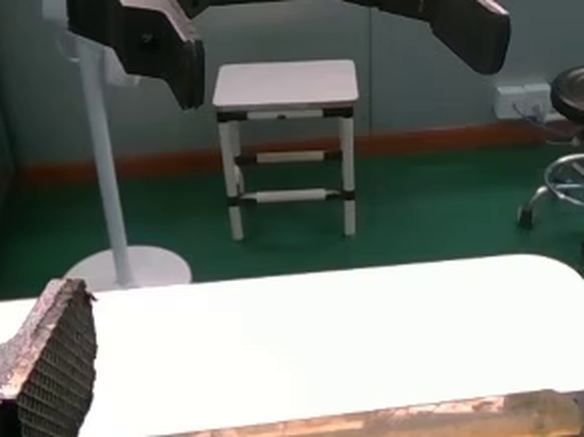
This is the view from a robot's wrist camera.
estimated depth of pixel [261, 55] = 101.9 inches
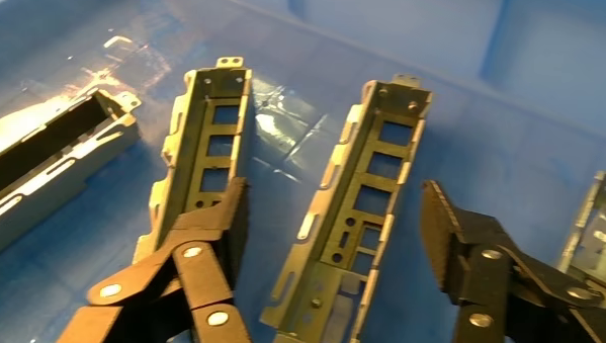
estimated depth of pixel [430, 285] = 7.2 inches
